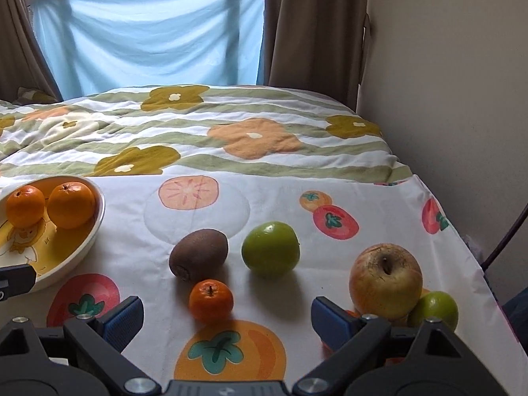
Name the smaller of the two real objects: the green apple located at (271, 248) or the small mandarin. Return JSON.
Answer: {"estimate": "small mandarin"}
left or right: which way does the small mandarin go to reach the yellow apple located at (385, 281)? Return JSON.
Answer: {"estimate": "right"}
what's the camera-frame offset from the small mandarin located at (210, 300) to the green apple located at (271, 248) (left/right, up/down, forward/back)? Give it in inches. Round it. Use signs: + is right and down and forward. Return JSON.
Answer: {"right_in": 2, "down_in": -2, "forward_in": 1}
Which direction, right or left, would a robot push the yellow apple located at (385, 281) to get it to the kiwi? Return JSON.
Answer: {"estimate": "left"}
